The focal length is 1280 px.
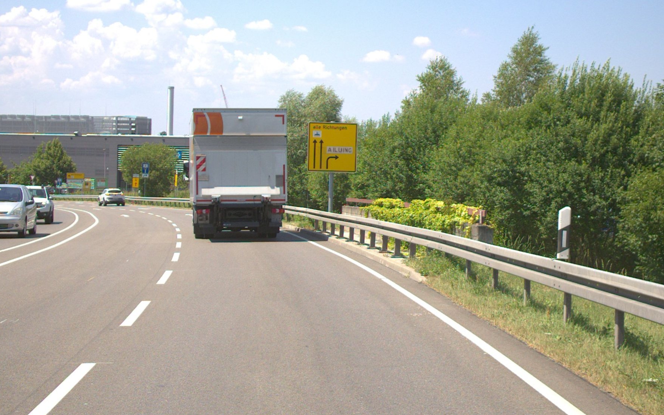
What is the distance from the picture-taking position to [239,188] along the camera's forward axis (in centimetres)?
3379

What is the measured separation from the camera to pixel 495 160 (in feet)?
167

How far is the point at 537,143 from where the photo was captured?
47.8 meters

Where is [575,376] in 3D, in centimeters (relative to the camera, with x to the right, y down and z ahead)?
(194, 134, 1019)

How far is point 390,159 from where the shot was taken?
67.7 meters

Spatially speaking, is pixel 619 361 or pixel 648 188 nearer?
pixel 619 361

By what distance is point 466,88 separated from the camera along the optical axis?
68380mm

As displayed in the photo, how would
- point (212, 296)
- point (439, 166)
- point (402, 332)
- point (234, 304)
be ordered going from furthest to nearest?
point (439, 166)
point (212, 296)
point (234, 304)
point (402, 332)

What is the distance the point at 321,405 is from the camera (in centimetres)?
878

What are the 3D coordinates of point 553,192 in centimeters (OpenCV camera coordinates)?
(796, -51, 4603)

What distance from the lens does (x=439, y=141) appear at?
2543 inches

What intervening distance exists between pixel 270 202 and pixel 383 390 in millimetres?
24675

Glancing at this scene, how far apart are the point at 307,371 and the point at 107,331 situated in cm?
343

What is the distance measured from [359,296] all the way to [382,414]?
8751mm

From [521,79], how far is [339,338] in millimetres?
48691

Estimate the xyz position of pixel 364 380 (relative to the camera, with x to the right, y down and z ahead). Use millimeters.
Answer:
(251, 1325, 9856)

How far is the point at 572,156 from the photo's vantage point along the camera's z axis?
152ft

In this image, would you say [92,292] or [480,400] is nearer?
[480,400]

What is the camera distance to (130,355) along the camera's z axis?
11.3m

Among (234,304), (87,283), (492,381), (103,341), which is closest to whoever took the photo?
(492,381)

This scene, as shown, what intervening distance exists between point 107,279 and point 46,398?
36.5 ft

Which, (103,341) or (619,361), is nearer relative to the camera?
(619,361)

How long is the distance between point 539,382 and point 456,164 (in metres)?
49.3
